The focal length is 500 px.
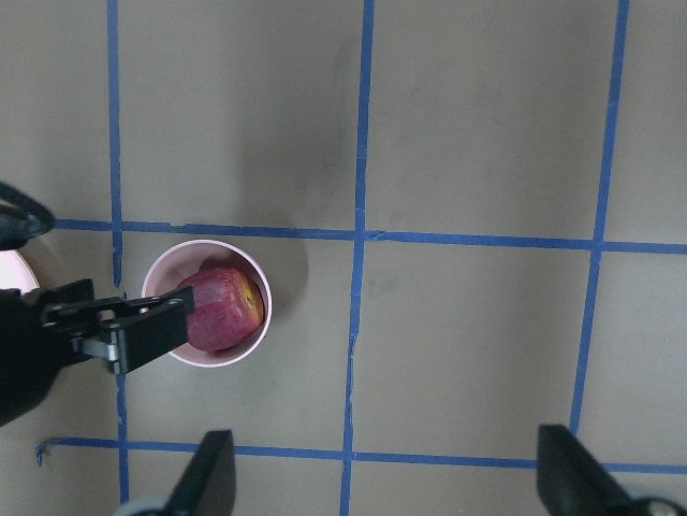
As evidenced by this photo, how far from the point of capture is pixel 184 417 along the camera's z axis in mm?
531

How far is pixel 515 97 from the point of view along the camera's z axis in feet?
1.542

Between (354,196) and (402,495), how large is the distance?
12.83 inches

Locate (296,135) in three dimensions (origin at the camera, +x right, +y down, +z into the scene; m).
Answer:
(-0.046, -0.119, 0.480)

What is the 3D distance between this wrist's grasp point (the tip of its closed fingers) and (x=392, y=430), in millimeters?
390

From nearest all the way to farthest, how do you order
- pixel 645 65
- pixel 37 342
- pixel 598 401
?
pixel 37 342 → pixel 645 65 → pixel 598 401

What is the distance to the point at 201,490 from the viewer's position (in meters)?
0.114

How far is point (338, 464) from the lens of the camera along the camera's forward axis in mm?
536

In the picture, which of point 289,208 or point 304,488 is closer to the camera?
point 289,208

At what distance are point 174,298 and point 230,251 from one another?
13.5 cm

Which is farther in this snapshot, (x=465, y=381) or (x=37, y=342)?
(x=465, y=381)

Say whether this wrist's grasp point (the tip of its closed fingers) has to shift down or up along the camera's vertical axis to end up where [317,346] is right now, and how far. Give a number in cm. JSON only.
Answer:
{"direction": "down", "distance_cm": 3.2}

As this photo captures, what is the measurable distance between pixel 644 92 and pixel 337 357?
39.1cm

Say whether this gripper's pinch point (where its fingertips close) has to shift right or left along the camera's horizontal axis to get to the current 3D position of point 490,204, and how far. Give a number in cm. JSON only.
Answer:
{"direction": "right", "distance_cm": 12.9}

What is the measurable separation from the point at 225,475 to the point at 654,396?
20.71 inches

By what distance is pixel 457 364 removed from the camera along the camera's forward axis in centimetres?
51.4

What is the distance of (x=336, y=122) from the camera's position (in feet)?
1.565

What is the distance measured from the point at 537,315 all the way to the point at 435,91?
24.3 cm

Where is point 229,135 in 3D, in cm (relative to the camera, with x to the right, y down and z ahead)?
(-11.2, -11.9, 48.1)

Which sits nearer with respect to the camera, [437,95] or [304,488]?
[437,95]

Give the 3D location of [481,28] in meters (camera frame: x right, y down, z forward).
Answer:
(0.126, -0.214, 0.460)

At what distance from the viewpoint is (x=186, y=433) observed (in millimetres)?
534

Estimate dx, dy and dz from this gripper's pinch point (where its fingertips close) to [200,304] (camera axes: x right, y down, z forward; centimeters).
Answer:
(-14.2, -1.8, 28.5)

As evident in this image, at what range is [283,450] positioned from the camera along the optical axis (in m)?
0.535

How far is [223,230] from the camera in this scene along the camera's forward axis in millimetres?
497

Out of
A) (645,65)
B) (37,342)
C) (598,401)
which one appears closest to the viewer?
(37,342)

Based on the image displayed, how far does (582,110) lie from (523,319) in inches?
8.25
